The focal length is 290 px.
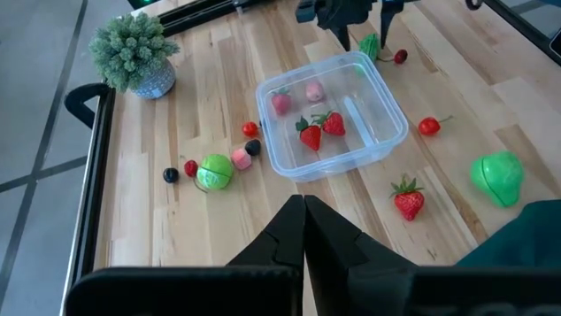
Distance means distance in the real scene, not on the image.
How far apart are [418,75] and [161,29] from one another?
449mm

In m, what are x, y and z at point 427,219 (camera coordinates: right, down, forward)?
(0.173, 0.072, 0.333)

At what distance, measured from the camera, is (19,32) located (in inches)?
124.63

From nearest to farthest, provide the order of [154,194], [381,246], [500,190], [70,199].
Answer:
[381,246] < [500,190] < [154,194] < [70,199]

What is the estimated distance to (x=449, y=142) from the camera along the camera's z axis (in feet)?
1.229

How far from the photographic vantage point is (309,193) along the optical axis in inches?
15.15

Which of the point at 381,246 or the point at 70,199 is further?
the point at 70,199

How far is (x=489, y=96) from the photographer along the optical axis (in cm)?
39.5

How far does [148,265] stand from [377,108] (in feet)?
1.254

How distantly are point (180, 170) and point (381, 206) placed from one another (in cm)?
31.2

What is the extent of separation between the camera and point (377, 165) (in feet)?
1.250

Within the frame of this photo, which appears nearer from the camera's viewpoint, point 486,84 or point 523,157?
point 523,157

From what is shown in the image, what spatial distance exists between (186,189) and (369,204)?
0.887ft

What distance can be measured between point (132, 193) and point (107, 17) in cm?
324.9

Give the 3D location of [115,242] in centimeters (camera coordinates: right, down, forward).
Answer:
(-24.6, 12.7, 42.4)

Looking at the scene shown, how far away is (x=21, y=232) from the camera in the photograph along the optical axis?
5.568 feet

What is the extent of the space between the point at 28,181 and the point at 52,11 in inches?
96.94

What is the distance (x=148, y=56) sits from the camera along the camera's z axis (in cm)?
48.6

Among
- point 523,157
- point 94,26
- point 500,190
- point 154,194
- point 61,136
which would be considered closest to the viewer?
point 500,190

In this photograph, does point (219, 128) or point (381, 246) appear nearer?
point (381, 246)

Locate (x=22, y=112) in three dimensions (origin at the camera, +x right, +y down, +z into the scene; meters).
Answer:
(-2.131, -0.372, 2.354)

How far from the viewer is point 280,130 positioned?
0.448 meters

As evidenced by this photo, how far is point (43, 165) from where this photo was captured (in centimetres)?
196.0
